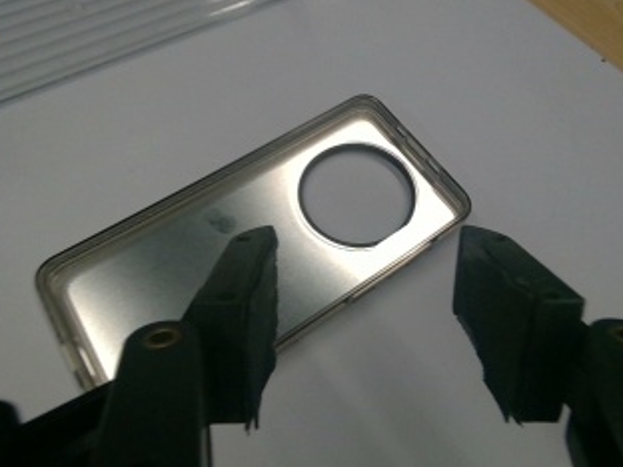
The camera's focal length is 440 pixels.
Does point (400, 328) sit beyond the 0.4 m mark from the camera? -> no
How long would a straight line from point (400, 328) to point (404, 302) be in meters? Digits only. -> 0.011
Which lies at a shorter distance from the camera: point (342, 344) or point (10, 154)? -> point (342, 344)
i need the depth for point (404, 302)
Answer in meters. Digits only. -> 0.178
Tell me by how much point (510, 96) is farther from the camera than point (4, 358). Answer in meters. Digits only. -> 0.063
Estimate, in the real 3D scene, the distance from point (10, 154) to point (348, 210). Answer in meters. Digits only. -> 0.155
